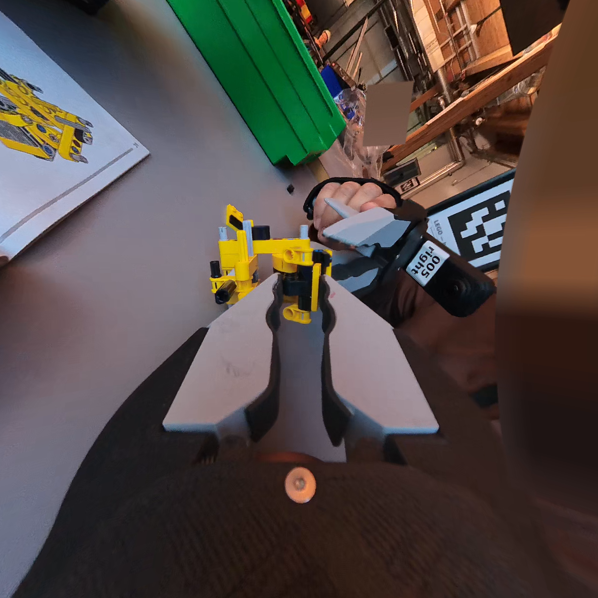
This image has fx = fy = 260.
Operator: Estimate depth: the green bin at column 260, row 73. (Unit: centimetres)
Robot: About 31.8cm
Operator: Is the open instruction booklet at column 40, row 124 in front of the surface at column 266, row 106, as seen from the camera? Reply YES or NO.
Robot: YES
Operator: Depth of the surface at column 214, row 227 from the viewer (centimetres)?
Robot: About 20.5cm
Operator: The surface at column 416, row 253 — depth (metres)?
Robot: About 0.281m
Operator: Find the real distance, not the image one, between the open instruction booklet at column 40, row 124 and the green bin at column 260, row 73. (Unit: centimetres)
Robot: About 28.0cm
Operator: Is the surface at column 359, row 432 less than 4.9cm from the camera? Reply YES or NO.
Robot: NO
